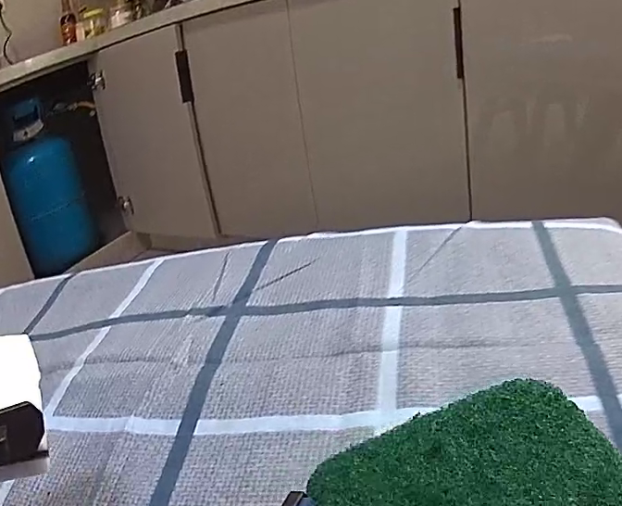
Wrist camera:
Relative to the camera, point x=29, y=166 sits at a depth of 1.75 meters.
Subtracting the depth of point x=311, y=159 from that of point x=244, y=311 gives -1.05 meters.
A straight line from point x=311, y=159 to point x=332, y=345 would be 1.14 meters long.
